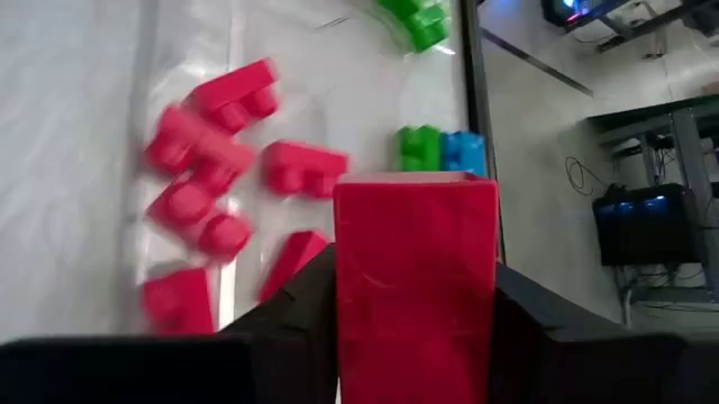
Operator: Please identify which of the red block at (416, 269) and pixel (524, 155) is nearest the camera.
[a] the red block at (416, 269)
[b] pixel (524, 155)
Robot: [a]
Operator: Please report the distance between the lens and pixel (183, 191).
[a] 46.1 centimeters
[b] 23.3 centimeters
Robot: [b]
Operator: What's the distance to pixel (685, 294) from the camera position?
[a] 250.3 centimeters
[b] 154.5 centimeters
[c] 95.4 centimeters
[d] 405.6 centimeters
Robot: [a]
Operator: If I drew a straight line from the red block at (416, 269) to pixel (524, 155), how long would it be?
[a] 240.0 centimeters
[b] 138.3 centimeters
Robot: [a]
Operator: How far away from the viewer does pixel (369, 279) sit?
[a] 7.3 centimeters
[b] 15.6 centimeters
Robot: [a]
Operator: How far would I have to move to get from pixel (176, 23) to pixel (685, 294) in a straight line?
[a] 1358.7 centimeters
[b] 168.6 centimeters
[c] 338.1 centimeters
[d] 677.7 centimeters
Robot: [c]
